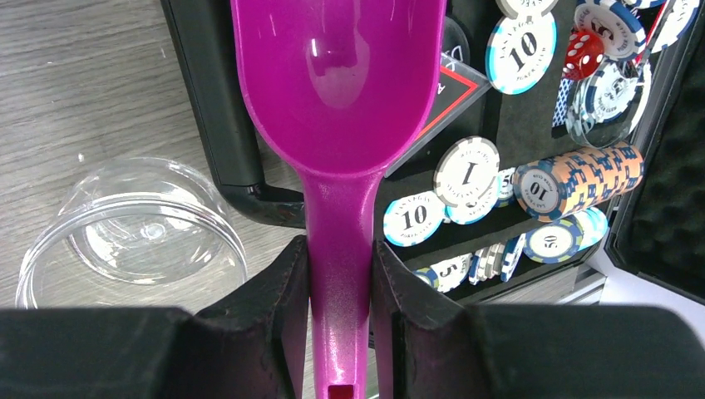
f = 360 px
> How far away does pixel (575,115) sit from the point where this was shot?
0.203 m
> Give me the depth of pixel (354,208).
0.114 m
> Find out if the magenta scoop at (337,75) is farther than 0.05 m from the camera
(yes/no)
Yes
